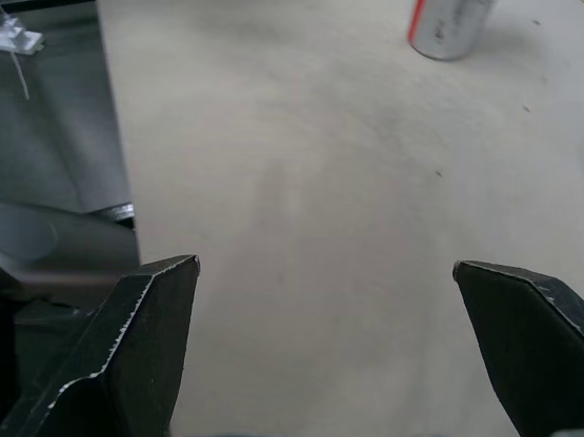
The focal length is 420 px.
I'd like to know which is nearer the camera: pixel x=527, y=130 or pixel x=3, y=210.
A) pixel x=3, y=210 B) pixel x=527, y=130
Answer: B
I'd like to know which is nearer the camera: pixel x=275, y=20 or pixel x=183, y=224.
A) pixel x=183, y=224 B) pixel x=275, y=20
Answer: A
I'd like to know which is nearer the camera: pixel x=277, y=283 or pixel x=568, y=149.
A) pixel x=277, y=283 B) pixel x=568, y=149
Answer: A
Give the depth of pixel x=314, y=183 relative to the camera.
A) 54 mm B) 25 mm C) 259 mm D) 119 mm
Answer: C
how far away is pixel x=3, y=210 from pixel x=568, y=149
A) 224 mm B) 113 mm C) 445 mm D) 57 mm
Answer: C
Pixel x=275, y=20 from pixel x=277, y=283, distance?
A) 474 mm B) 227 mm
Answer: B
